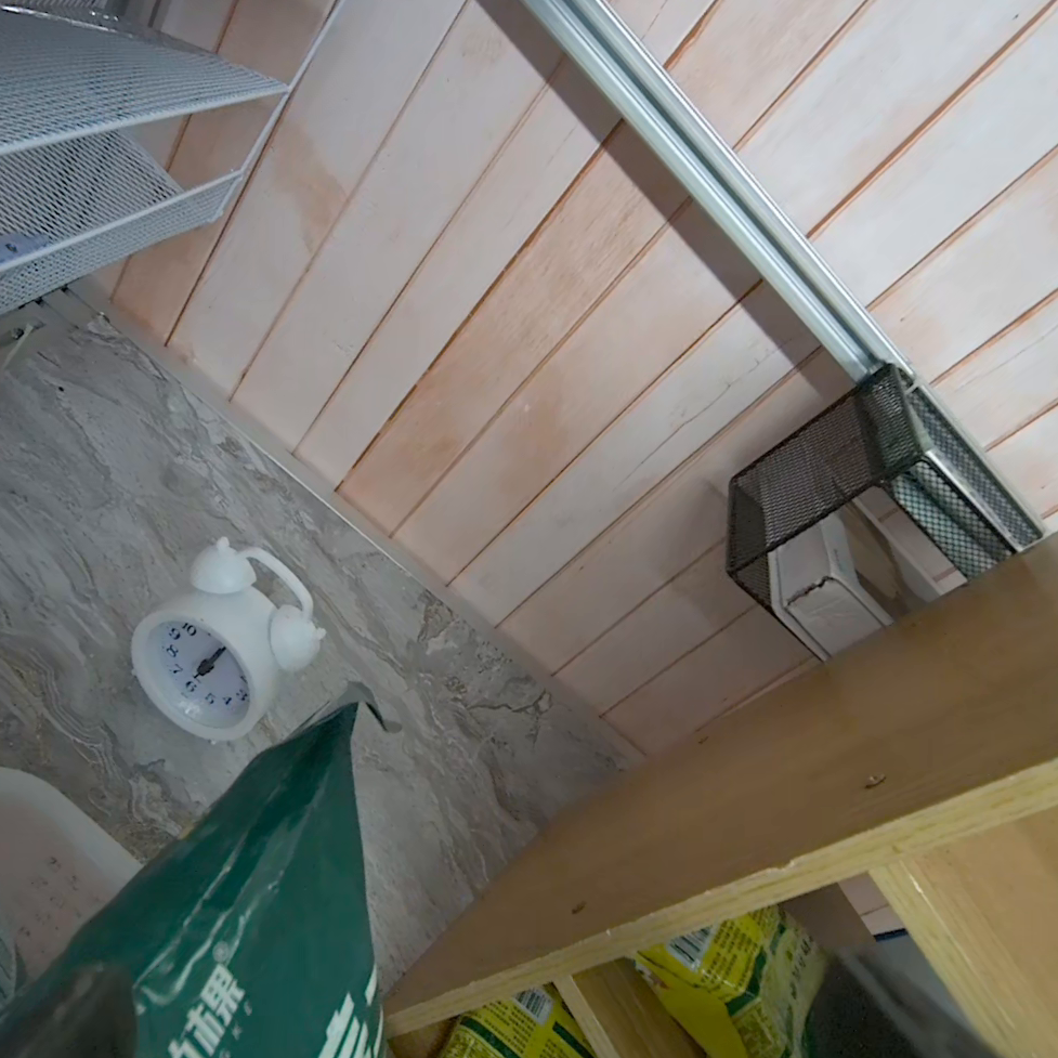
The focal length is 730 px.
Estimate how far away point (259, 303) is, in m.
0.589
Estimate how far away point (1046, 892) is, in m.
0.300
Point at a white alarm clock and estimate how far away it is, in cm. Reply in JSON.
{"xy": [217, 644], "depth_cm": 41.5}
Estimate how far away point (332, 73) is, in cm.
49.3
